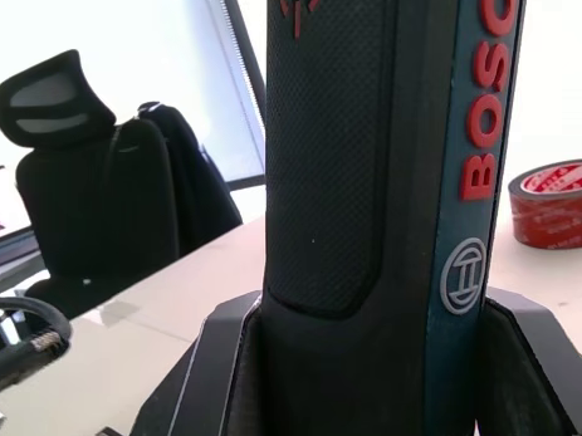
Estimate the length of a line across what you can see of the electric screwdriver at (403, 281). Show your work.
True span ≈ 3.3 cm
Endpoints: (266, 279), (486, 283)
Span in the image = √((486 − 266)² + (283 − 279)²) = 220 px
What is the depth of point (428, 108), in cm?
6.0
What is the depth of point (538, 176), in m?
0.503
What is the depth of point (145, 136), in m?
1.008
